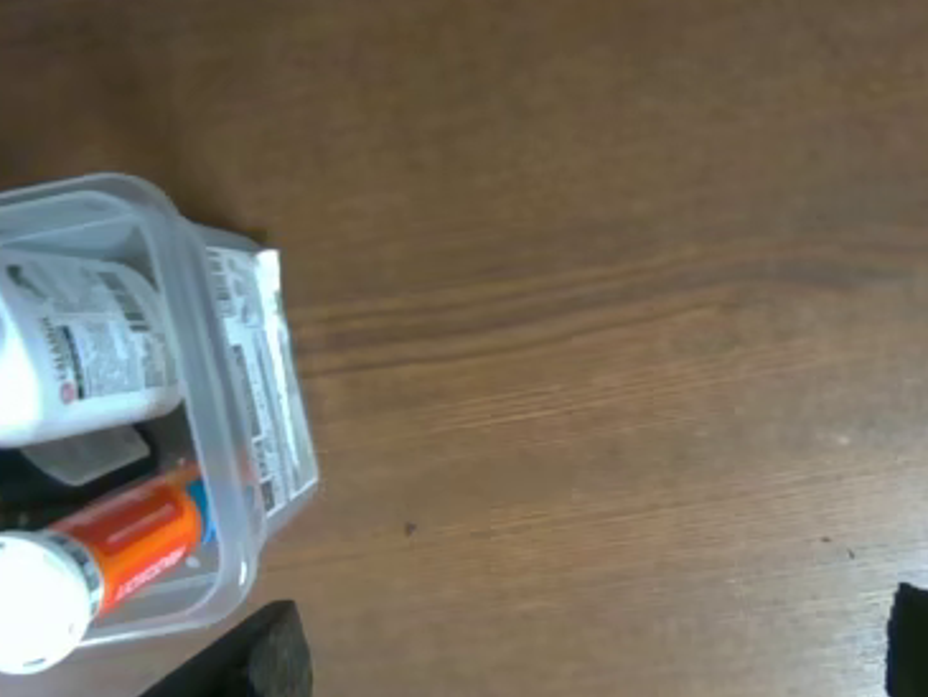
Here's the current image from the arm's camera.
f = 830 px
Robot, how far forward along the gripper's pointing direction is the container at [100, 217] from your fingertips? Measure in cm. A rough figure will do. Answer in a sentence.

Measured along the approach axis, the fingertips are short of the container at [100, 217] by 16 cm.

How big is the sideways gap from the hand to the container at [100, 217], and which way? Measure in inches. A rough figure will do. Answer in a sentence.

The lateral move that lines the hand up with the container at [100, 217] is 5 in to the left.

